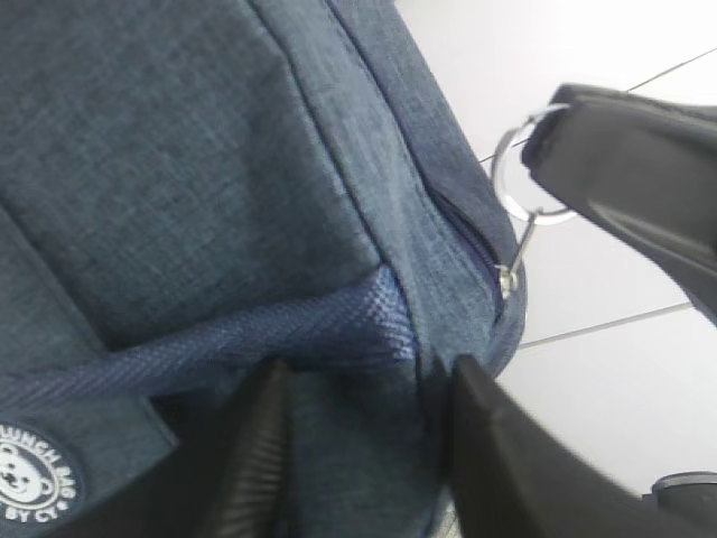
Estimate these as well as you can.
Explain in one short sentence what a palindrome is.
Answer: A palindrome is a word or phrase that reads the same forwards and backwards, such as "level".
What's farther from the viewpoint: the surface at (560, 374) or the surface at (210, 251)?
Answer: surface at (560, 374)
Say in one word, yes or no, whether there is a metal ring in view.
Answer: Yes
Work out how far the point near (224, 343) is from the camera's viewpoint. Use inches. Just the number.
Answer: 4.3
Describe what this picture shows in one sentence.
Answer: A close-up of a dark blue fabric lunch bag with a zipper and a metal ring pull on a white surface, with dark gripper parts at the edges of the view.
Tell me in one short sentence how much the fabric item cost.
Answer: I can't tell its price from the photo.
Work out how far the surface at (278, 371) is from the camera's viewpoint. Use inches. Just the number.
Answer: 4.2
